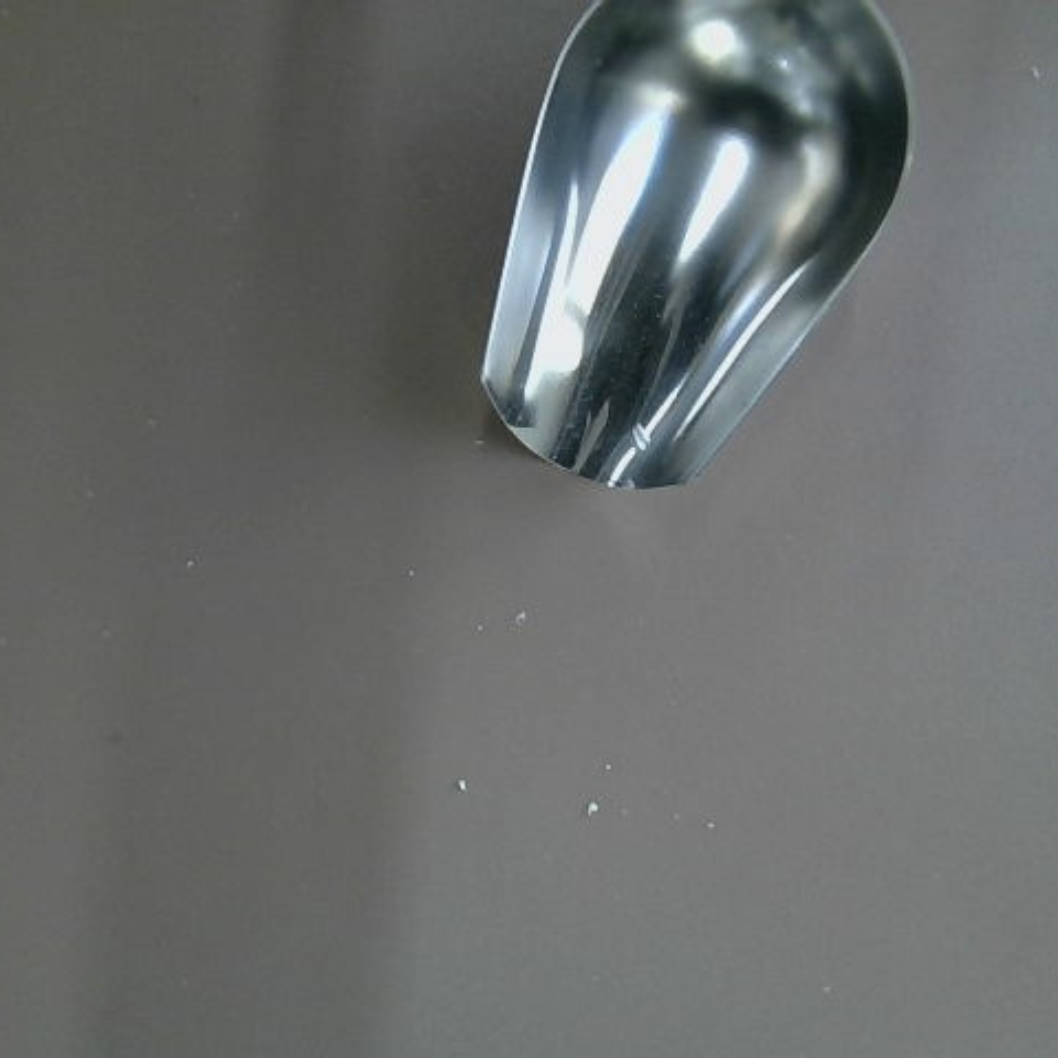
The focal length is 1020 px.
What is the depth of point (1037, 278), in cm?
31.3
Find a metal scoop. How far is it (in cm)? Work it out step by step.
Location: (719, 159)
Edge pixels: (524, 181), (849, 274)
Apparent size = √((849 − 524)² + (274 − 181)²) = 338 px
Real size ≈ 9.2 cm
Depth = focal length × real size / apparent size = 1020 × 9.2 / 338 = 27.8 cm
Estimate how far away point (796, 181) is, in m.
0.284
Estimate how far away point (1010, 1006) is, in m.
0.320
